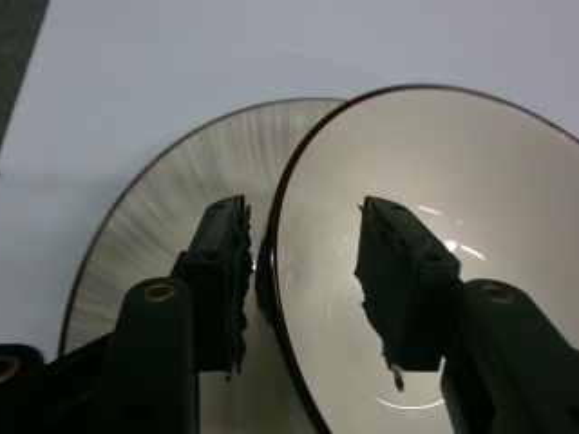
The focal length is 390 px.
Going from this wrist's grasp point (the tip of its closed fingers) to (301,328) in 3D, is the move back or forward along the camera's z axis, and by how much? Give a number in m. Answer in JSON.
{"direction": "forward", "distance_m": 0.031}

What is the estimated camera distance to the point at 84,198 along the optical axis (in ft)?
0.483

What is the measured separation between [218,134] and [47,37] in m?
0.108

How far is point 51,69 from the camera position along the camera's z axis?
16.9cm

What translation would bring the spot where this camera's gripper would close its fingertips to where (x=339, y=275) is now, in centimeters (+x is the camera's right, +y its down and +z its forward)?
(1.6, 1.6, 4.3)

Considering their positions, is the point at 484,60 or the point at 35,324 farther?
the point at 484,60

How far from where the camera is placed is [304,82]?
202 millimetres

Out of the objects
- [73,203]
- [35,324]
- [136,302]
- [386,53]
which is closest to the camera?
[136,302]

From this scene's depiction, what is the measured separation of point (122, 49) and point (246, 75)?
61 millimetres

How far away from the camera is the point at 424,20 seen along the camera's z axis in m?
0.251

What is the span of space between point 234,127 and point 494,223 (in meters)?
0.109

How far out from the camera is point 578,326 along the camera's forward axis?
147 millimetres

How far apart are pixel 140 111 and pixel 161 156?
0.173 feet

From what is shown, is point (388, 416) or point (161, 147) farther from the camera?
point (161, 147)

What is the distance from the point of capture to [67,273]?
0.134 meters

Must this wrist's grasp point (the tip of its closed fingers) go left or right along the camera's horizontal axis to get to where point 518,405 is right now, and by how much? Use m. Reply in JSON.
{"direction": "right", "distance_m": 0.026}

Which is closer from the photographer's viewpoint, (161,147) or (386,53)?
(161,147)

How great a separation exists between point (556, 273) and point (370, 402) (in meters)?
0.085

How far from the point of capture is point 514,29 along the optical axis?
10.68 inches

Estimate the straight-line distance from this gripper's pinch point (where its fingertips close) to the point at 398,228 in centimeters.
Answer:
3.5

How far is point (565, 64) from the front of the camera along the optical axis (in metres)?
0.267

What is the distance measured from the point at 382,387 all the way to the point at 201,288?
0.323 ft

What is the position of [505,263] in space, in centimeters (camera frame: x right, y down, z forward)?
(8.6, 1.8, 16.1)

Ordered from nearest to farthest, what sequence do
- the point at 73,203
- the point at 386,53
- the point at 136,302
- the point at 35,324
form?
the point at 136,302 → the point at 35,324 → the point at 73,203 → the point at 386,53

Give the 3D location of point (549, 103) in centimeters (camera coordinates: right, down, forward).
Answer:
(15.6, -6.8, 24.4)

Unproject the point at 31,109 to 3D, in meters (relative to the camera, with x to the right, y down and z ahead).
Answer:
(-0.108, -0.045, 0.158)

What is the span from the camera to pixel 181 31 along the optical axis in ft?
0.645
